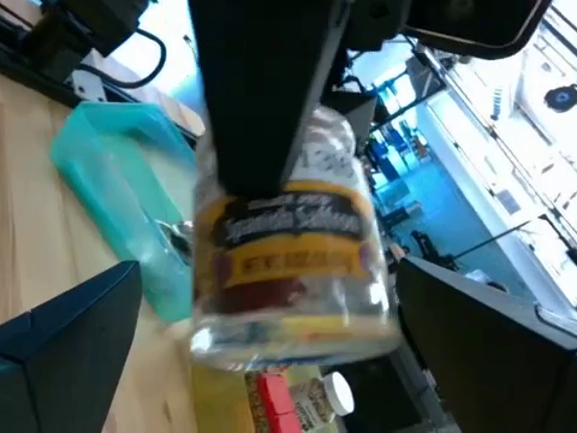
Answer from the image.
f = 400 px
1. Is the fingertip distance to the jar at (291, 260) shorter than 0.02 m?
no
